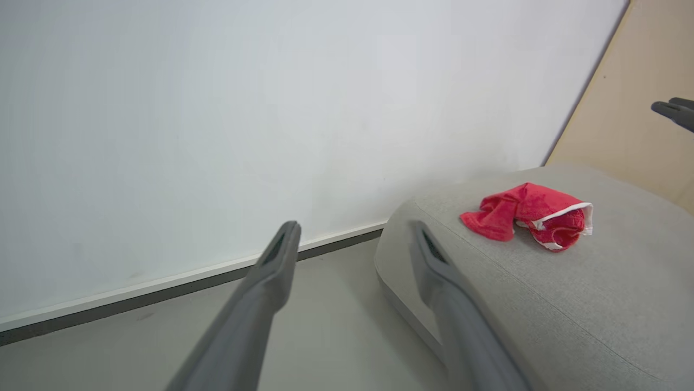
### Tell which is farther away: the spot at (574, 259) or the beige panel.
The beige panel is the farther one.

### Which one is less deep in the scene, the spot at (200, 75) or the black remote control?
I can't find the black remote control in this picture.

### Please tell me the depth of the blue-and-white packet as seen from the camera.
I can't answer that: there isn't a blue-and-white packet in the photo.

